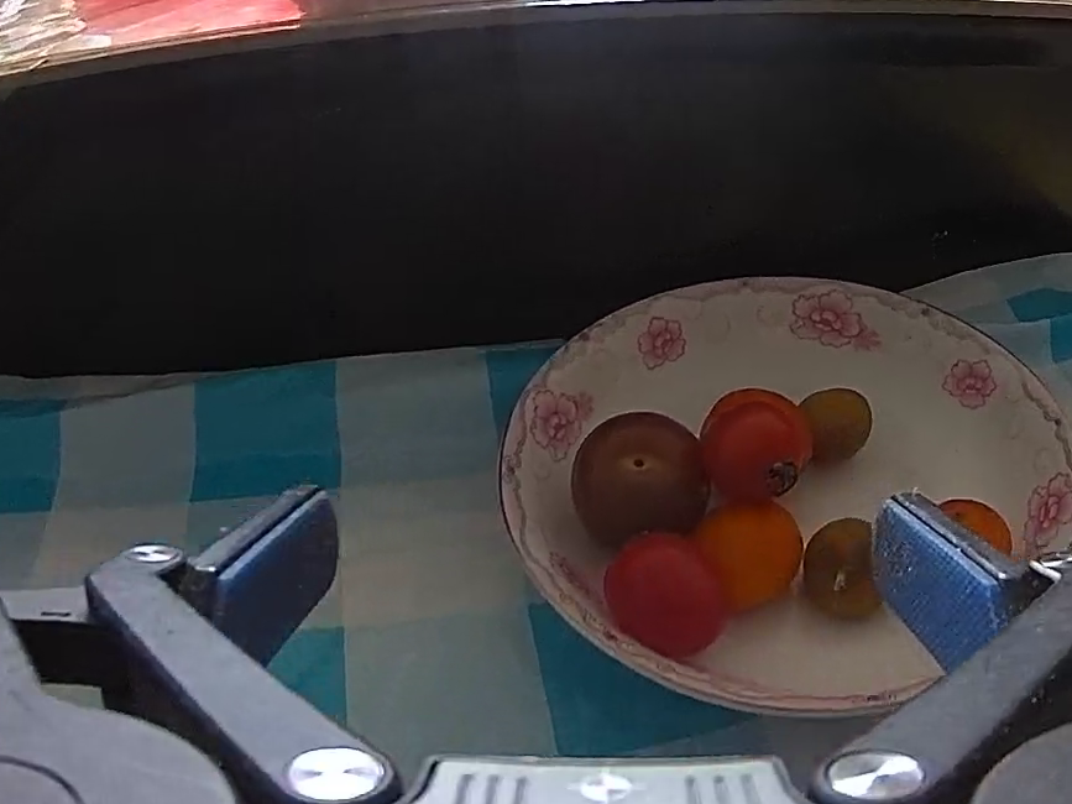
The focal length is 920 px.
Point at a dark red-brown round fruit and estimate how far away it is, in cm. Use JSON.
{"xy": [639, 469], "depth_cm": 25.2}
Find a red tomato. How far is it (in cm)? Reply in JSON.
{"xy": [659, 586], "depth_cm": 22.5}
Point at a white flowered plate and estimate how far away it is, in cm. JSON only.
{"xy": [968, 424], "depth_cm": 29.8}
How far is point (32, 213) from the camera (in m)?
0.291
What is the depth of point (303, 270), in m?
0.322
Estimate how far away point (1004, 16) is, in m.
0.304
